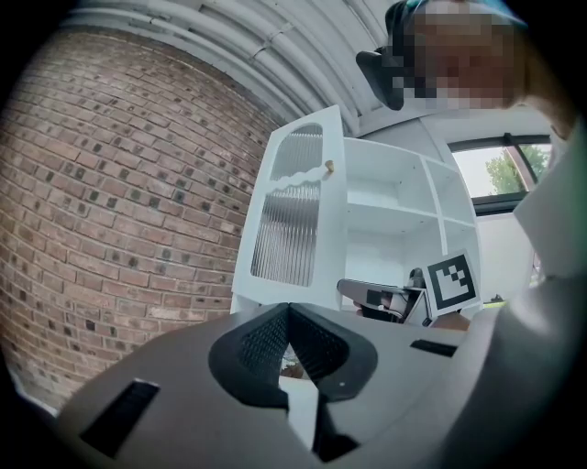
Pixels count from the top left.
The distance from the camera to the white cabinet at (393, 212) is 407 mm.
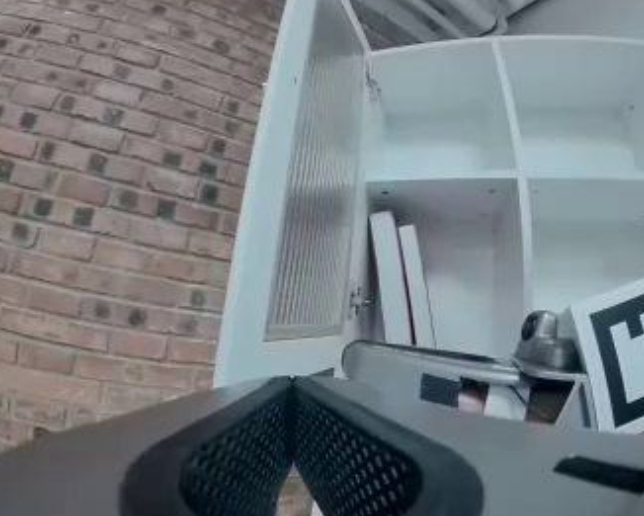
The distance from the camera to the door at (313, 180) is 351 mm.
